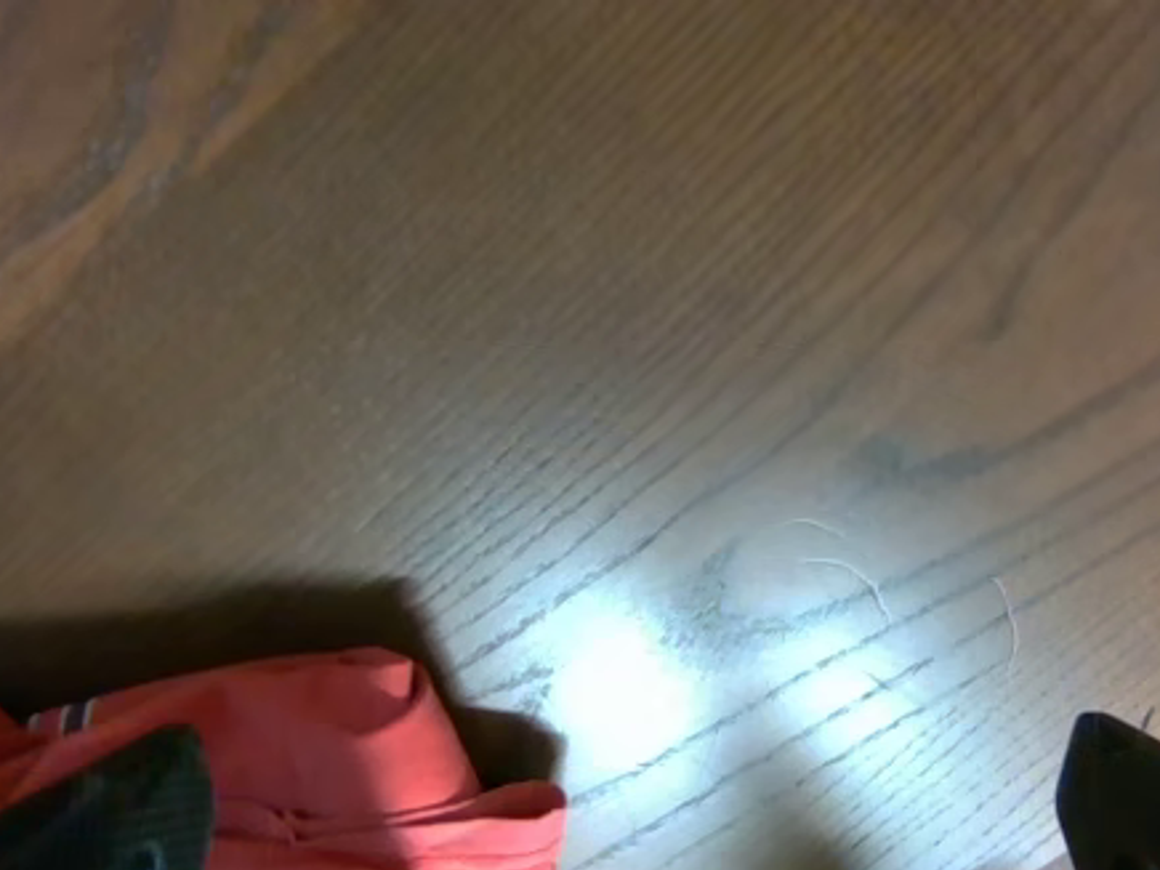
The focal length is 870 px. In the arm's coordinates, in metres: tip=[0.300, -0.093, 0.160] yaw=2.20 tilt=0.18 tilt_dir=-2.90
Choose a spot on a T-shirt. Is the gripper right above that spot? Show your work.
T-shirt: pixel (360, 796)
Where the gripper would land: (591, 443)
Error right in the picture ≈ -0.070 m
Error up in the picture ≈ -0.099 m
Picture right, in the arm's axes = (cos(yaw), sin(yaw)) = (cos(2.20), sin(2.20)) = (-0.589, 0.808)
Picture up, in the arm's axes = (-sin(yaw), cos(yaw)) = (-0.808, -0.589)
Move = error right × picture right + error up × picture up = -0.070 × (-0.589, 0.808) + (-0.099) × (-0.808, -0.589) = (0.121, 0.002) m
New position = tip + move = (0.300, -0.093) + (0.121, 0.002) = (0.421, -0.091) m
Length of the move = √(0.121² + 0.002²) = 0.121 m
Lined up (within 0.02 m)? 0.121 ≥ 0.02, so no
